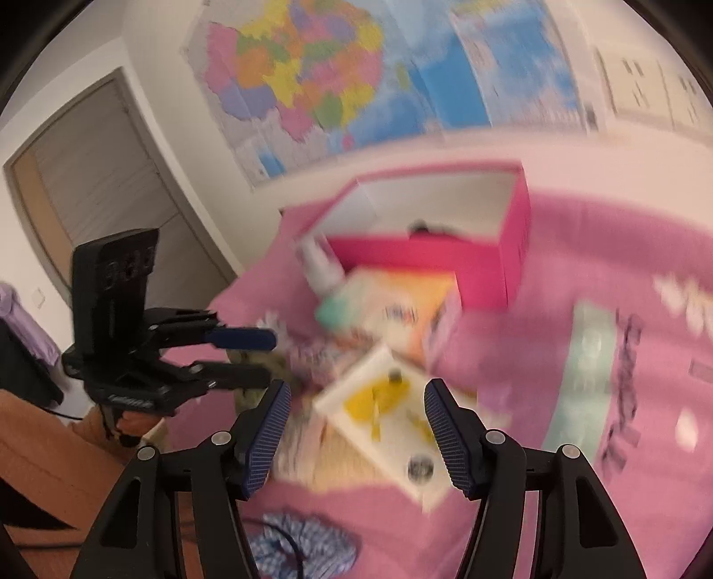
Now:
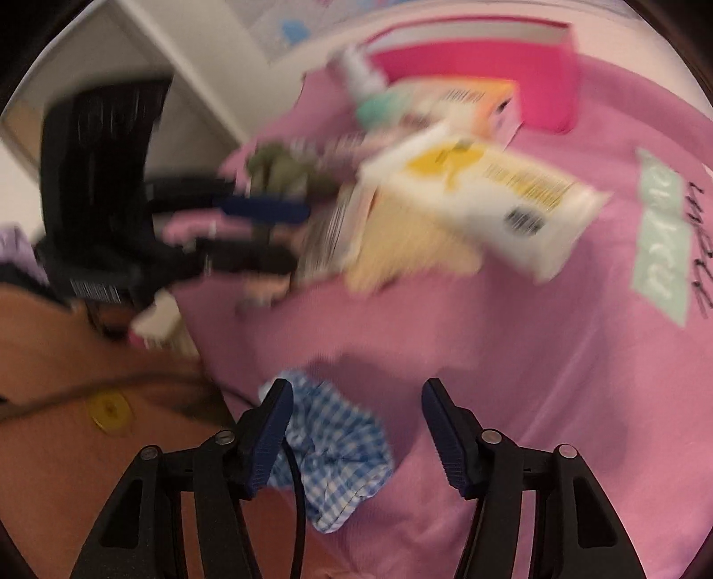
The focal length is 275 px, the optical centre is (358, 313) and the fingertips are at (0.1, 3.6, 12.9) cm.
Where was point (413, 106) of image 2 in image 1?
[361, 321]
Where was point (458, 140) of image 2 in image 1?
[393, 369]
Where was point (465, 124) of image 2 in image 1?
[401, 347]
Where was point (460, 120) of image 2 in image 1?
[396, 343]
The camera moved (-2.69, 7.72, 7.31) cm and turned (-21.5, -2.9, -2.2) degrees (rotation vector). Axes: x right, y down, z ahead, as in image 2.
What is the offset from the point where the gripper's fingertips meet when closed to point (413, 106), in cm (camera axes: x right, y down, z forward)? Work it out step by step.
Same point in image 1: (361, 321)
Lens distortion: too large to triangulate
Estimated depth ~ 16.5 cm
Right of the camera ~ 4.3 cm
Down from the camera ~ -16.1 cm
Offset = (right, down, depth) - fingertips = (4.3, -16.1, 16.5) - (0.1, 3.6, 12.9) = (4.2, -19.7, 3.6) cm
Would the fingertips close on that exact spot? no
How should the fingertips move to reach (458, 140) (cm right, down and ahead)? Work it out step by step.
Same point in image 1: (393, 369)
Lens distortion: too large to triangulate
Estimated depth ~ 14.6 cm
Right of the camera ~ 6.6 cm
Down from the camera ~ -11.4 cm
Offset = (right, down, depth) - fingertips = (6.6, -11.4, 14.6) - (0.1, 3.6, 12.9) = (6.5, -15.0, 1.7) cm
Would the fingertips close on that exact spot? no
